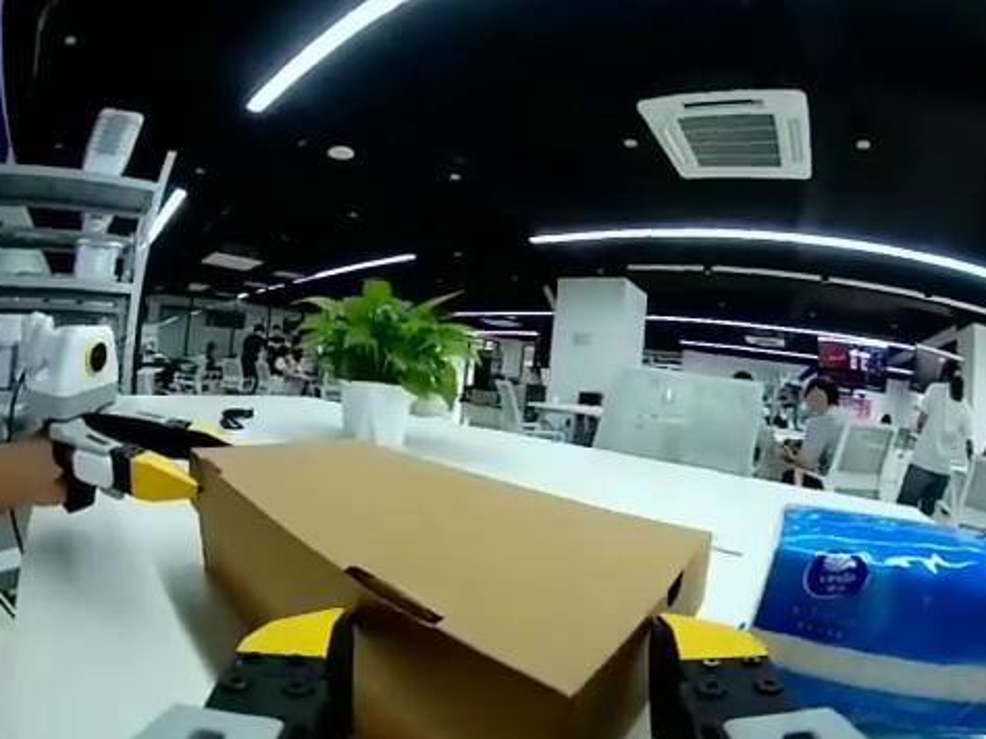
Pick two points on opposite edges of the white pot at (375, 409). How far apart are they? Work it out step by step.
Real size ≈ 13.0 cm
Opposite edges: (344, 406), (405, 418)
Apparent size = √((405 - 344)² + (418 - 406)²) = 62 px
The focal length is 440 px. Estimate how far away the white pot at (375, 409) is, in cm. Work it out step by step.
Distance from the camera = focal length × real size / apparent size = 440 × 13.0 / 62 = 92.3 cm
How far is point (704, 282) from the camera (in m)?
4.755
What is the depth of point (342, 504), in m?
0.185
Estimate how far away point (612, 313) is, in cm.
571.9
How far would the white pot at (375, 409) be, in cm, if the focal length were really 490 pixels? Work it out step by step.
Distance from the camera = focal length × real size / apparent size = 490 × 13.0 / 62 = 102.7 cm
